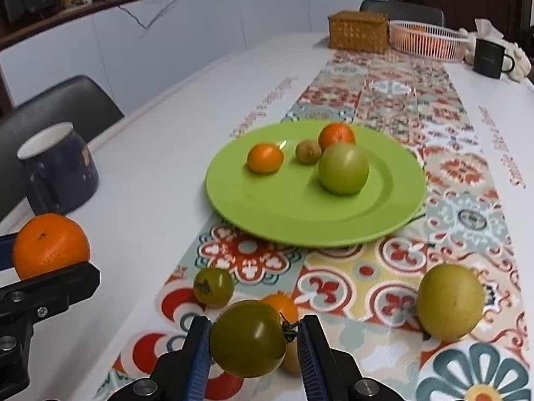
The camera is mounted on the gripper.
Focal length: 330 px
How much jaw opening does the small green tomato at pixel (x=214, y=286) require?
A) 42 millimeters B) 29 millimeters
B
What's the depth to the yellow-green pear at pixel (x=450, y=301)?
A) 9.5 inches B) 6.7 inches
B
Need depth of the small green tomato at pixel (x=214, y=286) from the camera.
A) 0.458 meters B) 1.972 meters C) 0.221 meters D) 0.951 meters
C
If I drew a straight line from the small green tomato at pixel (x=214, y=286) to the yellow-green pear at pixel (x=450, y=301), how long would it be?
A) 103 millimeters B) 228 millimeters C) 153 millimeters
C
